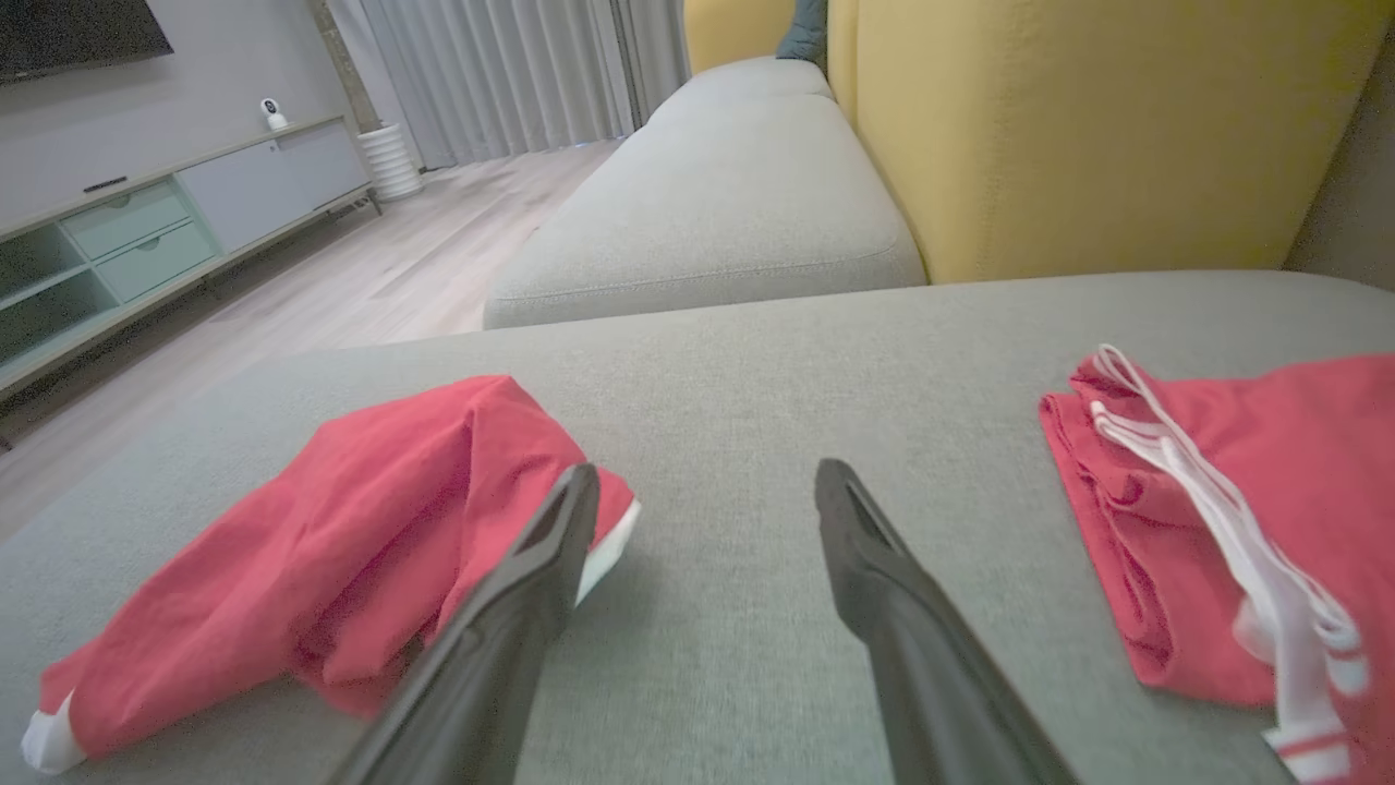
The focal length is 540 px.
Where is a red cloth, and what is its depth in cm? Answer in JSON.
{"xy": [331, 570], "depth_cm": 19.5}
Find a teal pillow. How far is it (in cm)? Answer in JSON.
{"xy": [807, 39], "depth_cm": 199.3}
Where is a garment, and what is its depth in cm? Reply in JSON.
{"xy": [1227, 475], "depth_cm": 20.7}
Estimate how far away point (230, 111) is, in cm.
241.5
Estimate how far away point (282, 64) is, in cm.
266.7
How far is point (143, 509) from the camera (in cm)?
36.6
